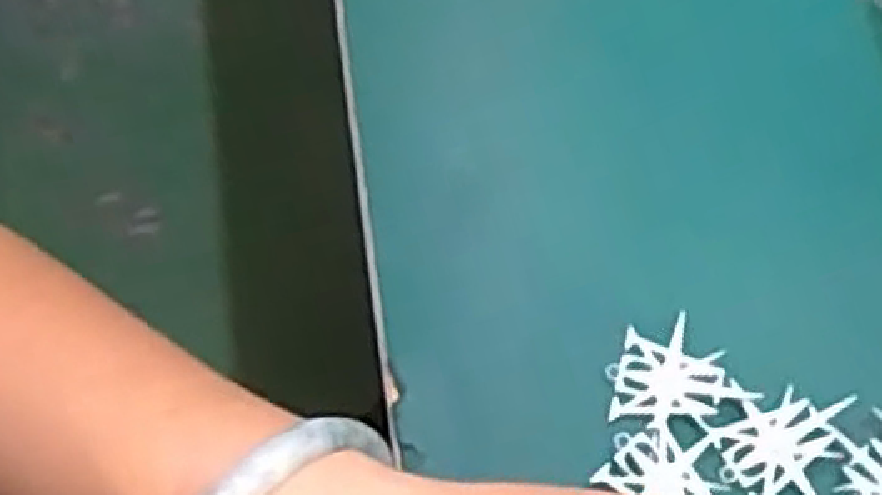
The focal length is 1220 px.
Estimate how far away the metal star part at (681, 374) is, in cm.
34.2
